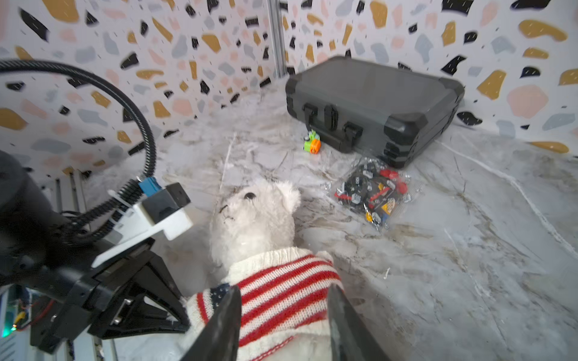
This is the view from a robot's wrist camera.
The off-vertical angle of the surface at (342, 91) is 89 deg.
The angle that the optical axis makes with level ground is 45 deg.
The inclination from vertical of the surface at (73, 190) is 90 deg.
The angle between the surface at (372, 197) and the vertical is 67 deg.
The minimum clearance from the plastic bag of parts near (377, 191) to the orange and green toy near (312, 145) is 105 millimeters.
